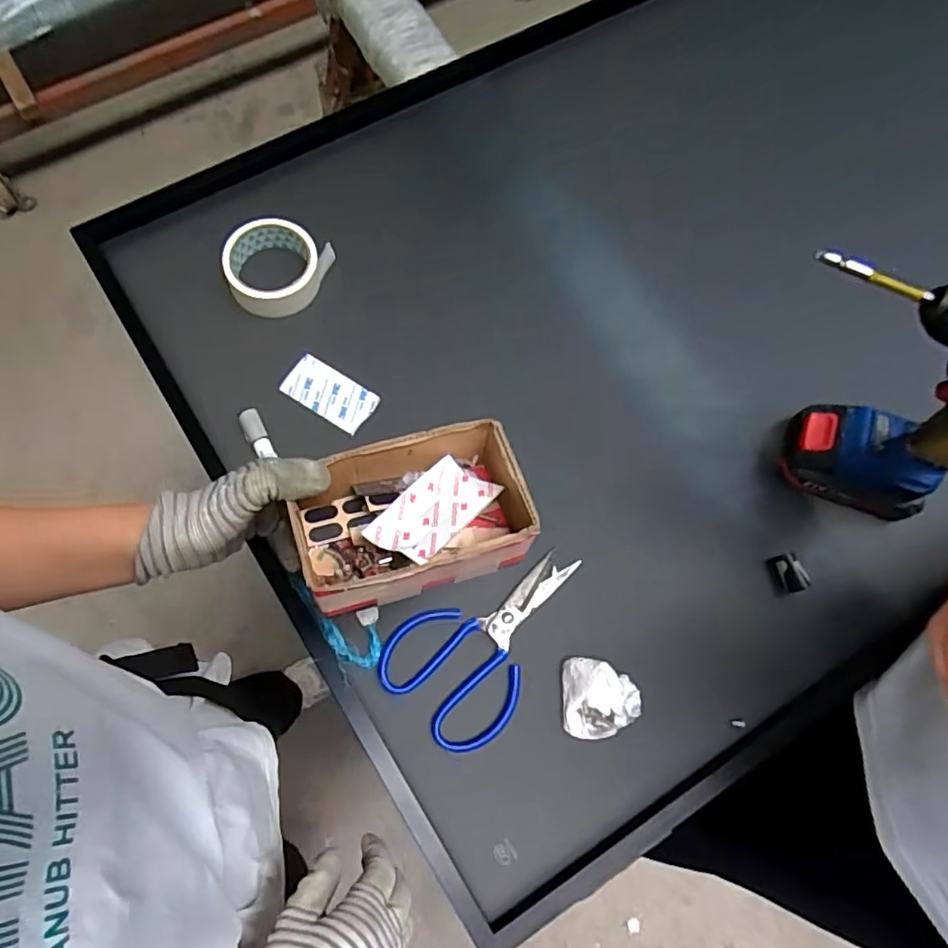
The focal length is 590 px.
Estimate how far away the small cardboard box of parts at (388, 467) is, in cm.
38.8
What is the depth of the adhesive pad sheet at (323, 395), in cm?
58.9
